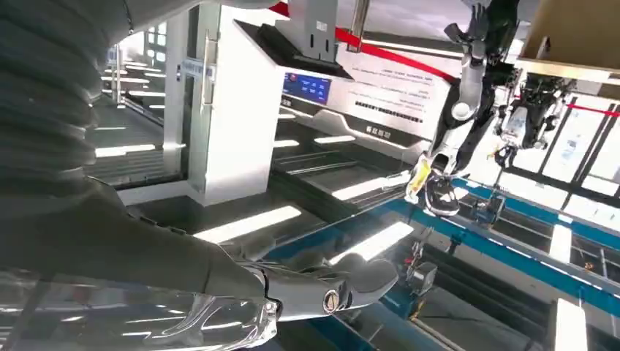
camera to the point at (478, 88) distance pls
[feet] Answer in a sentence.
It's 4.8 ft away.
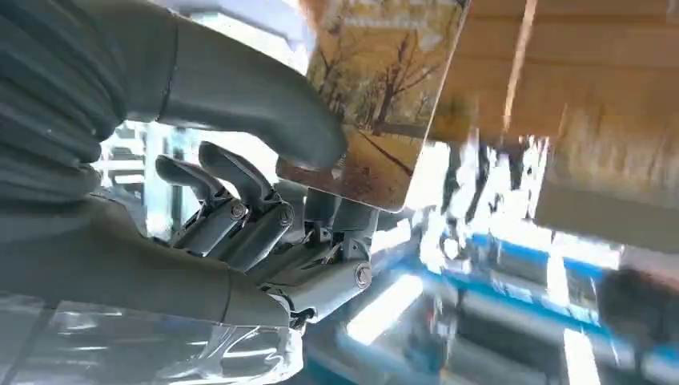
camera to the point at (480, 200) distance pls
[feet] Answer in a sentence.
It's 6.7 ft away.
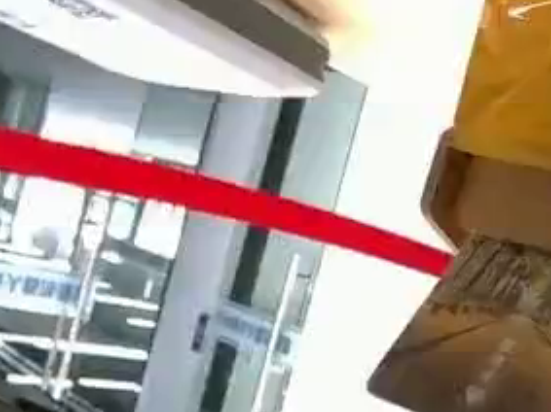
camera to the picture card seen at (530, 348) distance pls
[feet] Answer in a sentence.
It's 0.5 ft away.
